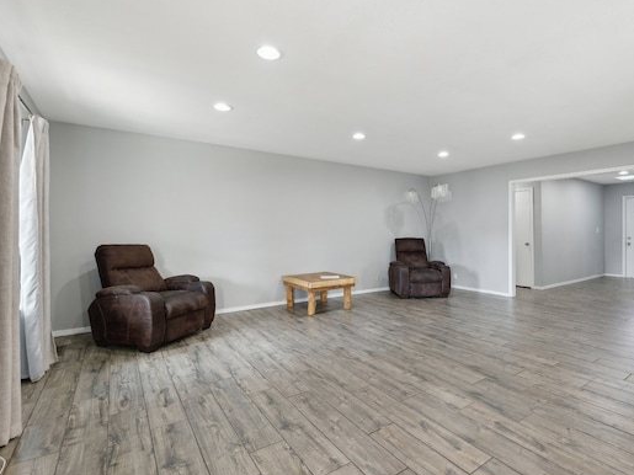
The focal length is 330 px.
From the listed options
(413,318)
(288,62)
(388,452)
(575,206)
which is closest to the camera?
(388,452)

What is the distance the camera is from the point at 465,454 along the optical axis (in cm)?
164

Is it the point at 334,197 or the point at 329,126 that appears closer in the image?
the point at 329,126

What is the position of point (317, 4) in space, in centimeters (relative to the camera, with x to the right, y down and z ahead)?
(1, -130, 183)

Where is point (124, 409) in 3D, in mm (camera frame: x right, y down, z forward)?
(-1265, 1148, 2314)

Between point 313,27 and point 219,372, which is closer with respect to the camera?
point 313,27

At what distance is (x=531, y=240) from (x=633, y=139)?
2.78 m

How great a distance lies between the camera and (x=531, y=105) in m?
3.04

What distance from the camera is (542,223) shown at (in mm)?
6339

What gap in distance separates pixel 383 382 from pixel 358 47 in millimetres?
2460

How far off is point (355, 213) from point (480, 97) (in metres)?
3.40

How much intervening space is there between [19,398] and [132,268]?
7.06ft

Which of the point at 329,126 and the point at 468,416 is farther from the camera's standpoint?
the point at 329,126

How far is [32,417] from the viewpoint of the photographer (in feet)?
7.39

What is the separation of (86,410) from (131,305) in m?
1.18

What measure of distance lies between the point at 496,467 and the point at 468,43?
8.19 feet

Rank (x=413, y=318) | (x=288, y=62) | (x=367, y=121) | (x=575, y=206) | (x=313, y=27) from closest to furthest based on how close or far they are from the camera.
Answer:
(x=313, y=27), (x=288, y=62), (x=367, y=121), (x=413, y=318), (x=575, y=206)

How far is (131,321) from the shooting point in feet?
11.1

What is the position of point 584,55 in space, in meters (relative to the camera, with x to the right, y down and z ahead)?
(1.90, -1.29, 2.14)

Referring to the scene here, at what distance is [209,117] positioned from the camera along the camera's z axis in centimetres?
375

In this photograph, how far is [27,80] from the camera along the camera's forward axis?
303cm

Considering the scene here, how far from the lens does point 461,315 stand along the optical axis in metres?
4.41

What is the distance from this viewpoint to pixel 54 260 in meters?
4.04
